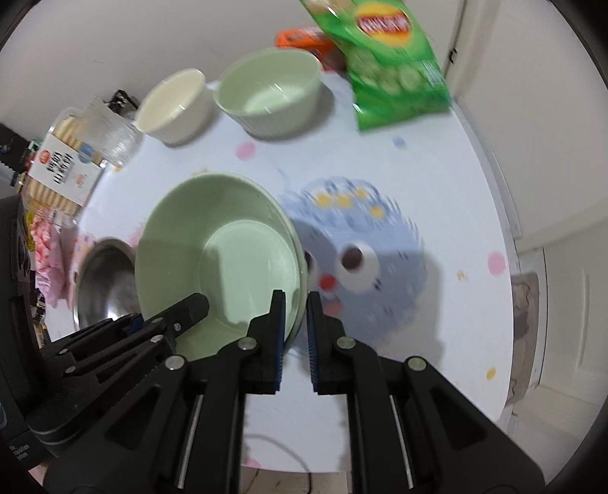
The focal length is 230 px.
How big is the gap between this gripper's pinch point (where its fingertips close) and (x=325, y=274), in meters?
0.080

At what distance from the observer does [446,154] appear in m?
0.204

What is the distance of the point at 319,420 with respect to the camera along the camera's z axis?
0.569 ft

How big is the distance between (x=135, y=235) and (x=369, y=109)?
1.055 feet

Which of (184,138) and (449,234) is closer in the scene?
(449,234)

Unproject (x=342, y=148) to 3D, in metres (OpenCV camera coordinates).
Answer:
(0.051, -0.095, 0.229)

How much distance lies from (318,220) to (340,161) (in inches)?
2.64

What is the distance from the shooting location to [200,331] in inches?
5.79

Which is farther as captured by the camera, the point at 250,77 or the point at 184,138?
the point at 184,138

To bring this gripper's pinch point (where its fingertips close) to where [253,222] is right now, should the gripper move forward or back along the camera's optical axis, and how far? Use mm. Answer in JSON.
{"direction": "forward", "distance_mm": 27}

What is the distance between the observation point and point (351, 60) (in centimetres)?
17.9

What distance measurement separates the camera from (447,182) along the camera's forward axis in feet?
0.651

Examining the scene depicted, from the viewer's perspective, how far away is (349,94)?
0.245 metres

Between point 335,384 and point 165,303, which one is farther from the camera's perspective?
point 165,303

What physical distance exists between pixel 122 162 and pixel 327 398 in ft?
1.429

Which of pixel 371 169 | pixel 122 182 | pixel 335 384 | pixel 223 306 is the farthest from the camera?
pixel 122 182

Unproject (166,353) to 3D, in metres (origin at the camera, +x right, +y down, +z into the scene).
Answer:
(-0.060, 0.054, 0.089)

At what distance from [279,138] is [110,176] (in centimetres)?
31.8

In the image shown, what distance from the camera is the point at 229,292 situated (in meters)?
0.161

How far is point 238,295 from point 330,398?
0.429 feet

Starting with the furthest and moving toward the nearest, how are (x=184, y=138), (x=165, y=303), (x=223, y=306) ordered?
(x=184, y=138)
(x=223, y=306)
(x=165, y=303)

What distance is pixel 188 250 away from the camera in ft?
0.513

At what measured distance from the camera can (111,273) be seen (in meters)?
0.231

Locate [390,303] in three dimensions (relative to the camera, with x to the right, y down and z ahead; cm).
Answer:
(8.4, 5.7, 18.7)

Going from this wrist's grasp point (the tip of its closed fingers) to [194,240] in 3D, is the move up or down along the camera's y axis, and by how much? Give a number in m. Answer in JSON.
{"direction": "up", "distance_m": 0.035}

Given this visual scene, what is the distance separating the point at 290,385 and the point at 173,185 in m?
0.265

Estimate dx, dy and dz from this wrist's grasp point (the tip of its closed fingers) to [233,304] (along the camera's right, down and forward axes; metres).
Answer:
(-0.045, 0.011, 0.030)
